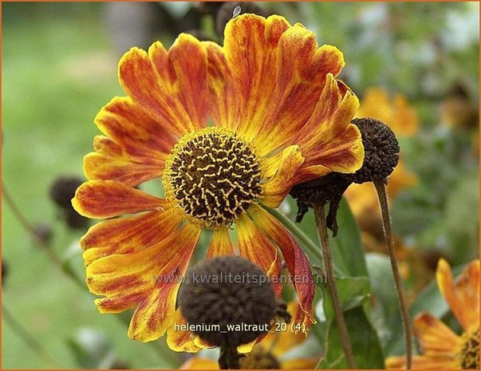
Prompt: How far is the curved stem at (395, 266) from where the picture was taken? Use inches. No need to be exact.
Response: 8 inches or so.

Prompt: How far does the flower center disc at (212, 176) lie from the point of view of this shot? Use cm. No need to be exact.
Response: That's 21 centimetres.

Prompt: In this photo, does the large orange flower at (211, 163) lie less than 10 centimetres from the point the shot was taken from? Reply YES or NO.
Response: NO

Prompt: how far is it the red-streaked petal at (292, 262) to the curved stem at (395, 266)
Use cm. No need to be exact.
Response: 2 centimetres or so.

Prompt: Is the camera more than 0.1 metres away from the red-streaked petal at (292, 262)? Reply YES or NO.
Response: YES

